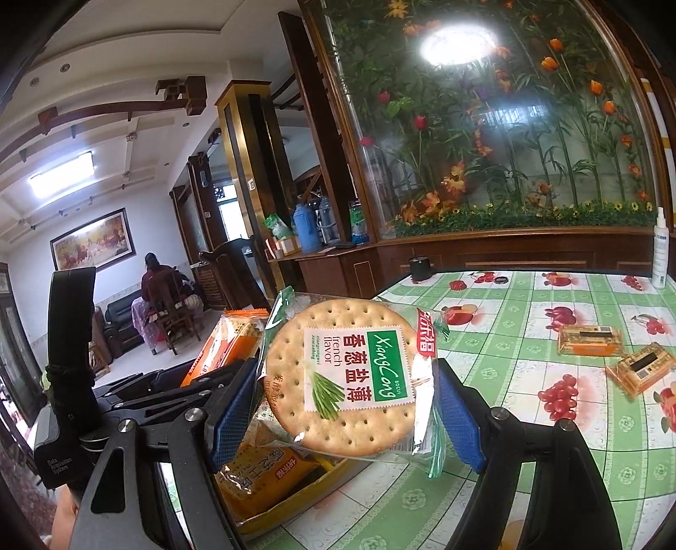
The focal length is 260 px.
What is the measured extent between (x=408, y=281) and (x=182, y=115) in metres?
3.48

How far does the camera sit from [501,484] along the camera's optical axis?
0.04 m

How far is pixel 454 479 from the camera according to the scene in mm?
174

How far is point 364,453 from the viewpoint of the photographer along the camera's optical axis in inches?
3.19

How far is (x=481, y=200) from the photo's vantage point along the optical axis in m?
1.16

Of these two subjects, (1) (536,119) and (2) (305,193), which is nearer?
(1) (536,119)

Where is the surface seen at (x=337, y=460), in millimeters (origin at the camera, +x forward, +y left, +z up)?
(223, 7, -171)

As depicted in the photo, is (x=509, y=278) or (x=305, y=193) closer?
(x=509, y=278)

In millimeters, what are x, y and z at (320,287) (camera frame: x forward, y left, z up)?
(1850, 176, 27)

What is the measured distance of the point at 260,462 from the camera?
20.1 cm

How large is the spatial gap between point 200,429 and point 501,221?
1.40 meters

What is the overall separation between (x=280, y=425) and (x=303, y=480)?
0.18 meters

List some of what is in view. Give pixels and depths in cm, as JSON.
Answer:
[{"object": "round-cracker pack", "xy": [350, 377], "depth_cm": 9.9}]

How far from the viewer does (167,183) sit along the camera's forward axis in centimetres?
384.1

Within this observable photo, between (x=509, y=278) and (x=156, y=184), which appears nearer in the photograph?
(x=509, y=278)

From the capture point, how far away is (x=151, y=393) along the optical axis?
15.5 centimetres

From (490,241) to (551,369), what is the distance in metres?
1.07

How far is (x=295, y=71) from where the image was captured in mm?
1368
